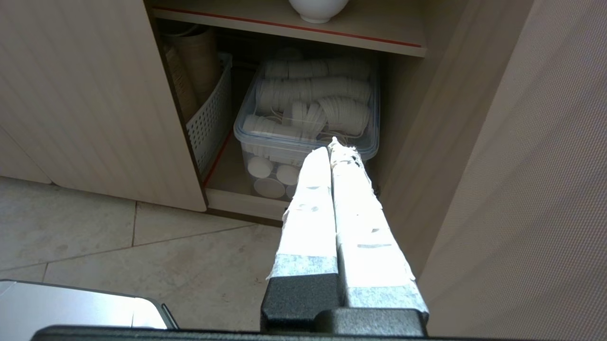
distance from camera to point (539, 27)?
0.249 metres.
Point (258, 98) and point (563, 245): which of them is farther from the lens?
Point (258, 98).
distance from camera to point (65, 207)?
0.838 metres.
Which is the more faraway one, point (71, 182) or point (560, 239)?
Point (71, 182).
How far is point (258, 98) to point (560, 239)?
0.646 metres.
